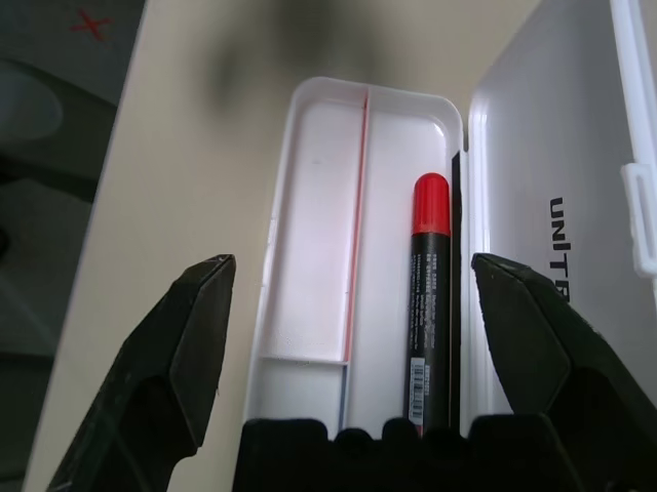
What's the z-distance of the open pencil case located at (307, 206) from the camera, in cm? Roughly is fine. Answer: 19
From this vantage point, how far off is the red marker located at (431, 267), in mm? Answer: 176
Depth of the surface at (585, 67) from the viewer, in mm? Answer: 132
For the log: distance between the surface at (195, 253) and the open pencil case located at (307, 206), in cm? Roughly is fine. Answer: 6
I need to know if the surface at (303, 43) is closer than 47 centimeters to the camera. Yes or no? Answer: Yes.
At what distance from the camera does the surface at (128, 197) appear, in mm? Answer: 187
